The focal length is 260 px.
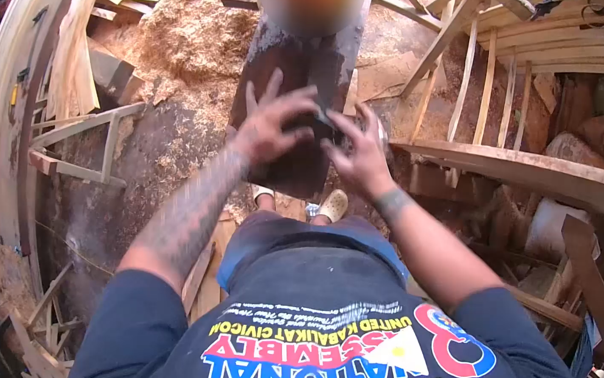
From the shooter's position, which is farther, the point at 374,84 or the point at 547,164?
the point at 374,84

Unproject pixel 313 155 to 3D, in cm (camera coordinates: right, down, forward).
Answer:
(2.1, -6.1, 48.1)

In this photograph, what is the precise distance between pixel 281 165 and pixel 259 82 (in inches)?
7.09

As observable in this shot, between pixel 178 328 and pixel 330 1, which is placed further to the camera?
pixel 330 1

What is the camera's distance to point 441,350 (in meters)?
0.169

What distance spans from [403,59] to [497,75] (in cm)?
107.8

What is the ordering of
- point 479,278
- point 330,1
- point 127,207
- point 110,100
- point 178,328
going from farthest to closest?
1. point 127,207
2. point 110,100
3. point 330,1
4. point 479,278
5. point 178,328

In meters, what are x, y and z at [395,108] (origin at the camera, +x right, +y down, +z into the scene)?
(0.554, -0.484, 1.451)

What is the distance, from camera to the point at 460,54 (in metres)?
1.483

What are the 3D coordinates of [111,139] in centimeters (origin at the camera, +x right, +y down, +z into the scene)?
(-110.1, -28.9, 120.0)

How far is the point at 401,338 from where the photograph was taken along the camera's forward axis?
19.4 centimetres

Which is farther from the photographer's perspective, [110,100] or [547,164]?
[110,100]

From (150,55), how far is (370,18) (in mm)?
1499

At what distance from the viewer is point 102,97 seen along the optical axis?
1.151 m

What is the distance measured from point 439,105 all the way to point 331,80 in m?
1.356

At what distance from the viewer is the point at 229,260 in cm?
64.7

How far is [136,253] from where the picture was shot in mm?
298

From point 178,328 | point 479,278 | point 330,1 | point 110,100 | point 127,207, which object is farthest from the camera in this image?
point 127,207

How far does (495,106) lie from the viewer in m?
1.584

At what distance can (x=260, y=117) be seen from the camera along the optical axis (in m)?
0.448

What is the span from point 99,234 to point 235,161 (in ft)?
6.361

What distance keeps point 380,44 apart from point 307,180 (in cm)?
134.8

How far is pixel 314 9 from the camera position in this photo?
0.479 m
